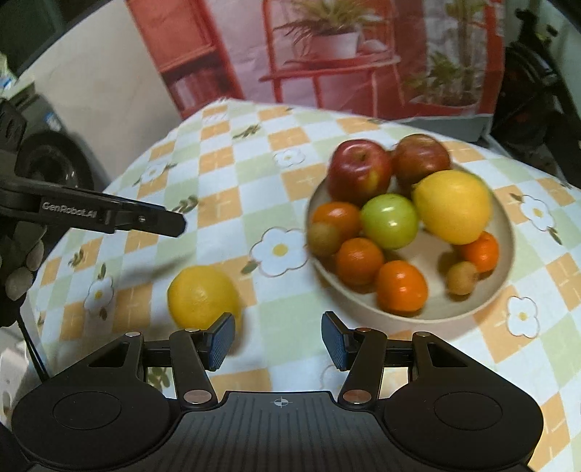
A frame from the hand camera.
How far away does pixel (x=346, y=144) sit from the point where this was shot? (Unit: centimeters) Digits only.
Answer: 23.1
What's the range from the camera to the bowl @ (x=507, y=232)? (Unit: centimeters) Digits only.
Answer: 17.7
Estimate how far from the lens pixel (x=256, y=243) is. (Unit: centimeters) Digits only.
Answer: 26.7
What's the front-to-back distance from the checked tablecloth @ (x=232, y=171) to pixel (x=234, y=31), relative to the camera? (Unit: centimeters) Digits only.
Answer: 20.5
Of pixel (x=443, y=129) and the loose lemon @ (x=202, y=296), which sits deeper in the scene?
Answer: pixel (x=443, y=129)
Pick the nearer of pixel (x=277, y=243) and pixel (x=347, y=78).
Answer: pixel (x=277, y=243)
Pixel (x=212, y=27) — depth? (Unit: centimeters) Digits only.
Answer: 53.7
